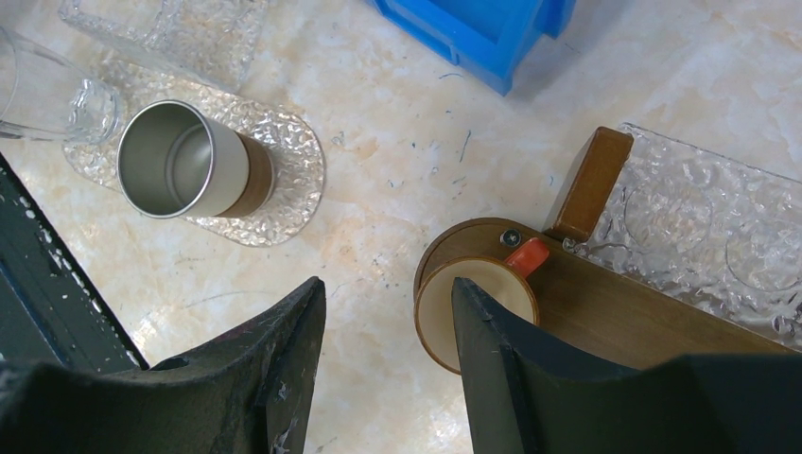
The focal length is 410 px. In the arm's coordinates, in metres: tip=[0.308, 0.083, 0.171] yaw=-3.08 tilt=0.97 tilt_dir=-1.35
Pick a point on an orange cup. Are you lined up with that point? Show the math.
Orange cup: at (499, 276)
Where the gripper would land, going straight down: (425, 278)
Gap right in the image ≈ 0.040 m
Gap up in the image ≈ 0.002 m
Image right, in the arm's axes = (cos(yaw), sin(yaw)) = (cos(-3.08), sin(-3.08)) = (-0.998, -0.062)
Image up, in the arm's axes = (-sin(yaw), cos(yaw)) = (0.062, -0.998)
Move = gap right · image right + gap up · image up = 0.040 · (-0.998, -0.062) + 0.002 · (0.062, -0.998) = (-0.040, -0.004) m
Target = tip + move = (0.308, 0.083) + (-0.040, -0.004) = (0.268, 0.079) m
Length of the move = √((-0.040)² + (-0.004)²) = 0.040 m
Lined up (within 0.02 m)? 0.040 ≥ 0.02, so no
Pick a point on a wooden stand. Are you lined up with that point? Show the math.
Wooden stand: at (617, 319)
Where the gripper would land, going straight down: (425, 278)
Gap right in the image ≈ 0.110 m
Gap up in the image ≈ -0.026 m
Image right, in the arm's axes = (cos(yaw), sin(yaw)) = (cos(-3.08), sin(-3.08)) = (-0.998, -0.062)
Image up, in the arm's axes = (-sin(yaw), cos(yaw)) = (0.062, -0.998)
Move = gap right · image right + gap up · image up = 0.110 · (-0.998, -0.062) + (-0.026) · (0.062, -0.998) = (-0.111, 0.019) m
Target = tip + move = (0.308, 0.083) + (-0.111, 0.019) = (0.197, 0.102) m
Length of the move = √((-0.111)² + 0.019²) = 0.113 m
Lined up (within 0.02 m)? 0.113 ≥ 0.02, so no
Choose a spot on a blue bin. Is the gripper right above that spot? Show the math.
Blue bin: at (477, 46)
Where the gripper would land, going straight down: (425, 278)
Gap right in the image ≈ 0.030 m
Gap up in the image ≈ 0.139 m
Image right, in the arm's axes = (cos(yaw), sin(yaw)) = (cos(-3.08), sin(-3.08)) = (-0.998, -0.062)
Image up, in the arm's axes = (-sin(yaw), cos(yaw)) = (0.062, -0.998)
Move = gap right · image right + gap up · image up = 0.030 · (-0.998, -0.062) + 0.139 · (0.062, -0.998) = (-0.021, -0.141) m
Target = tip + move = (0.308, 0.083) + (-0.021, -0.141) = (0.287, -0.058) m
Length of the move = √((-0.021)² + (-0.141)²) = 0.143 m
Lined up (within 0.02 m)? 0.143 ≥ 0.02, so no
